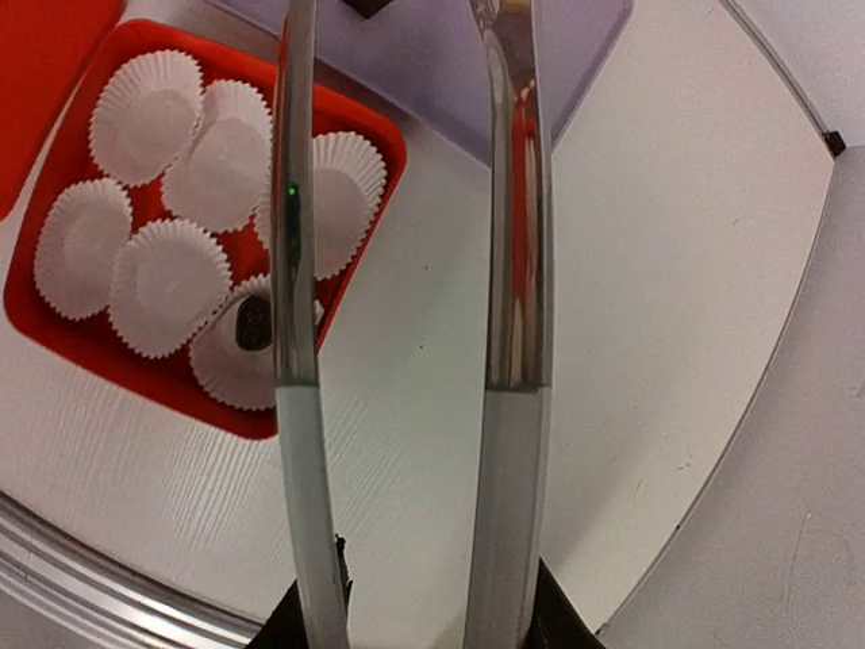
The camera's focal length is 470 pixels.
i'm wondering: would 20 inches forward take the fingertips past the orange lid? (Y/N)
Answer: Y
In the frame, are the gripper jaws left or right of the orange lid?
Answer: right
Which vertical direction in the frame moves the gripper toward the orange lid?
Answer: up
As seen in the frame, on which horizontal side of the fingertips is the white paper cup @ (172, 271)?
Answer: left
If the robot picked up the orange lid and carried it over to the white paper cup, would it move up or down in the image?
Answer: down
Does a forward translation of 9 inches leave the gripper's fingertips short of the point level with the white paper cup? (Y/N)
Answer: N
